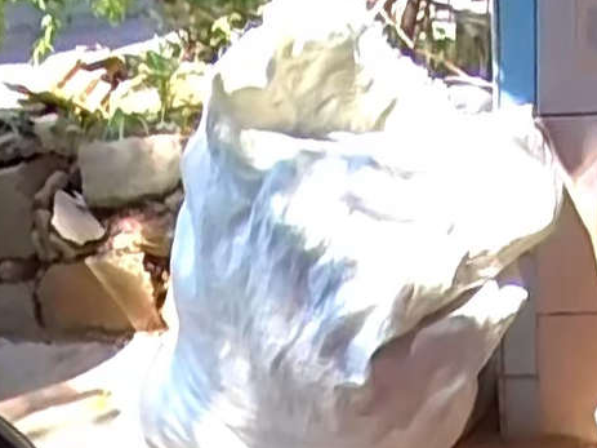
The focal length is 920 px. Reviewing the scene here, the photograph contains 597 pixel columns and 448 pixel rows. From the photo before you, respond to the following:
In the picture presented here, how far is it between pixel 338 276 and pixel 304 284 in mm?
44

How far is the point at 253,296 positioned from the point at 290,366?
100mm

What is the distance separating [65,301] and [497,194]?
1139mm

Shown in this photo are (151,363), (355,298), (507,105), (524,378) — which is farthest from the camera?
(151,363)

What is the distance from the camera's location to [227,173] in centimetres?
119.7

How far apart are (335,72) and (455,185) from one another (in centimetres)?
29.9

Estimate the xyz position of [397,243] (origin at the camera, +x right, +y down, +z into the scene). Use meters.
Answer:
(0.125, 0.024, 1.154)

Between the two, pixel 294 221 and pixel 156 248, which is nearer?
pixel 294 221

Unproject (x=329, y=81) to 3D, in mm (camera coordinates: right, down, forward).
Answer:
(47, -215, 1408)

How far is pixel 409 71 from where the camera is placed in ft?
4.999

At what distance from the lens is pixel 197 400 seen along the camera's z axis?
51.38 inches

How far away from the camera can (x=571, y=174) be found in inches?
49.94

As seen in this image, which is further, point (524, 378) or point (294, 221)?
point (524, 378)

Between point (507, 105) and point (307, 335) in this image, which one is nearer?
point (307, 335)

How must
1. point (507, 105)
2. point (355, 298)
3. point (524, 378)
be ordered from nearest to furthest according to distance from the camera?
point (355, 298)
point (507, 105)
point (524, 378)

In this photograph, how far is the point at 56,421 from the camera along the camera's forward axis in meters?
1.677

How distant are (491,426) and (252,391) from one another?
474mm

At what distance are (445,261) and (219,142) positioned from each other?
33.7 centimetres

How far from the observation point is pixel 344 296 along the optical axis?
114.1 cm

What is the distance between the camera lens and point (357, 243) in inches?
45.24

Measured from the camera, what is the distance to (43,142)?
6.845ft

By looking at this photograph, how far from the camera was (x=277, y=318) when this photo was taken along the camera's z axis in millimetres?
1162

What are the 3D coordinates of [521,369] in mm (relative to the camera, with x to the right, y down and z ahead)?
(347, 226, 1417)
